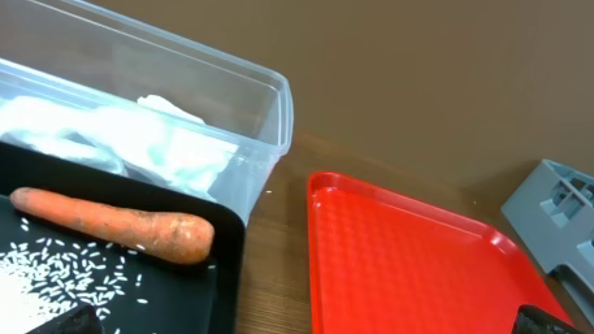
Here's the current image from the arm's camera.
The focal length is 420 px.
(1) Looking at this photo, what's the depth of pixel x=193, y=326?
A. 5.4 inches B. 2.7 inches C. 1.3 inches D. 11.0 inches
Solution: D.
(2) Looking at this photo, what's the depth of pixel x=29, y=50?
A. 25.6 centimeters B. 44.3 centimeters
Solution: B.
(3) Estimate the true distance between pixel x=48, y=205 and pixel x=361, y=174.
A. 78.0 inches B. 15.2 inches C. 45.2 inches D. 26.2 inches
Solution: B.
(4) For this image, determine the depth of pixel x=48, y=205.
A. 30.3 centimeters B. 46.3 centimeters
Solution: A.
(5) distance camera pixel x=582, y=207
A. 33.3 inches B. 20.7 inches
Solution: B.
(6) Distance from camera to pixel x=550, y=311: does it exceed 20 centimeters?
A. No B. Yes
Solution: B.
